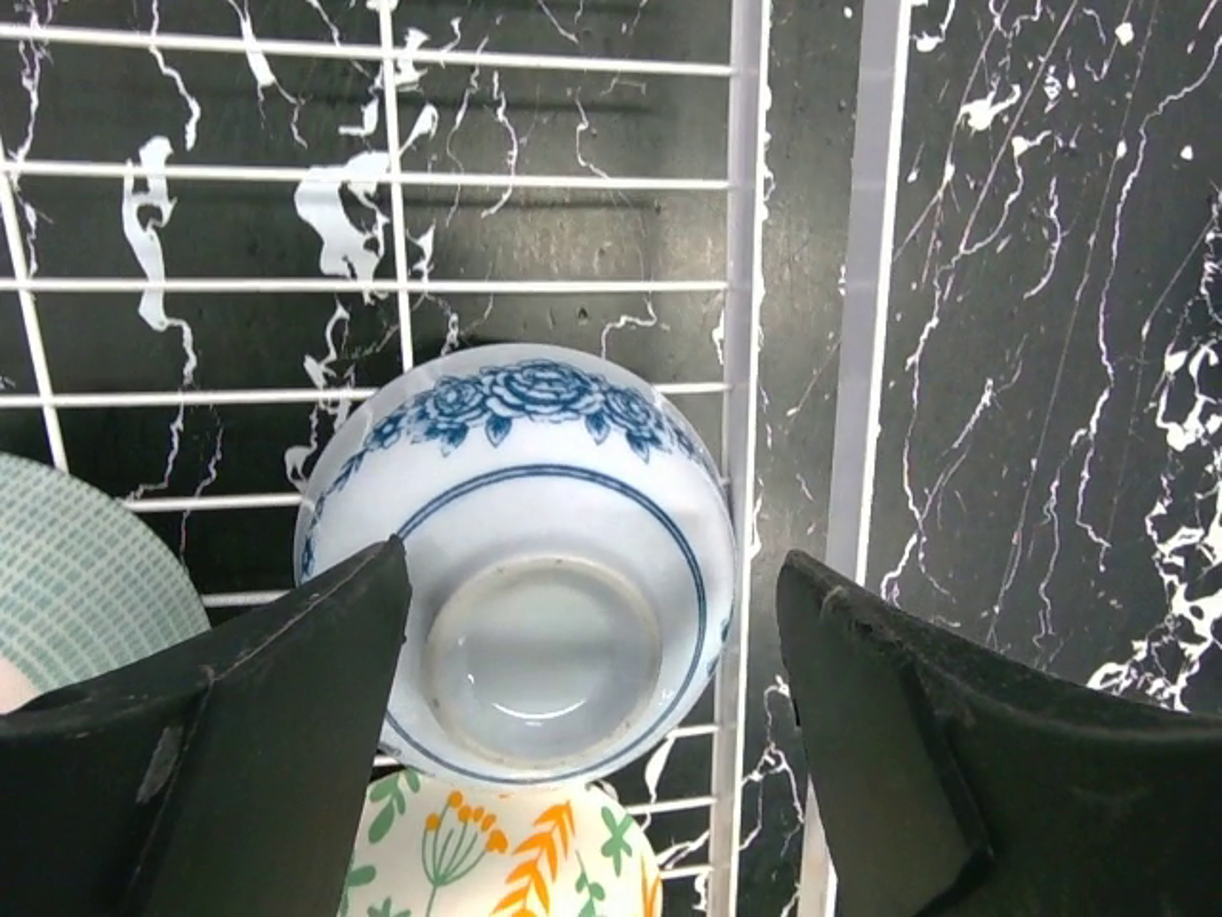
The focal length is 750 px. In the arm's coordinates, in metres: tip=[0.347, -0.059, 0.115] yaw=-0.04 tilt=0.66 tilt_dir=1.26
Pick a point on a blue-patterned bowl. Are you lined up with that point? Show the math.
Blue-patterned bowl: pixel (554, 574)
Going straight down, the gripper lands at: (587, 555)
Error right in the image ≈ -0.006 m
Error up in the image ≈ -0.003 m
Image right, in the arm's axes = (cos(yaw), sin(yaw)) = (cos(-0.04), sin(-0.04)) = (0.999, -0.040)
Image up, in the arm's axes = (-sin(yaw), cos(yaw)) = (0.040, 0.999)
Move = error right * image right + error up * image up = -0.006 * (0.999, -0.040) + (-0.003) * (0.040, 0.999) = (-0.006, -0.003) m
Goal = tip + move = (0.347, -0.059) + (-0.006, -0.003) = (0.341, -0.062) m
Length of the move = sqrt((-0.006)^2 + (-0.003)^2) = 0.007 m
Lined up (within 0.02 m)? 0.007 < 0.02, so yes
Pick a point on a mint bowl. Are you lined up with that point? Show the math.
Mint bowl: pixel (77, 593)
Going straight down, the gripper lands at: (587, 555)
Error right in the image ≈ -0.107 m
Error up in the image ≈ -0.011 m
Image right, in the arm's axes = (cos(yaw), sin(yaw)) = (cos(-0.04), sin(-0.04)) = (0.999, -0.040)
Image up, in the arm's axes = (-sin(yaw), cos(yaw)) = (0.040, 0.999)
Move = error right * image right + error up * image up = -0.107 * (0.999, -0.040) + (-0.011) * (0.040, 0.999) = (-0.107, -0.007) m
Goal = tip + move = (0.347, -0.059) + (-0.107, -0.007) = (0.240, -0.066) m
Length of the move = sqrt((-0.107)^2 + (-0.007)^2) = 0.107 m
Lined up (within 0.02 m)? 0.107 >= 0.02, so no
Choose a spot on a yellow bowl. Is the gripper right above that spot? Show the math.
Yellow bowl: pixel (506, 851)
Going straight down, the gripper lands at: (587, 555)
Error right in the image ≈ -0.016 m
Error up in the image ≈ -0.096 m
Image right, in the arm's axes = (cos(yaw), sin(yaw)) = (cos(-0.04), sin(-0.04)) = (0.999, -0.040)
Image up, in the arm's axes = (-sin(yaw), cos(yaw)) = (0.040, 0.999)
Move = error right * image right + error up * image up = -0.016 * (0.999, -0.040) + (-0.096) * (0.040, 0.999) = (-0.020, -0.095) m
Goal = tip + move = (0.347, -0.059) + (-0.020, -0.095) = (0.327, -0.154) m
Length of the move = sqrt((-0.020)^2 + (-0.095)^2) = 0.097 m
Lined up (within 0.02 m)? 0.097 >= 0.02, so no
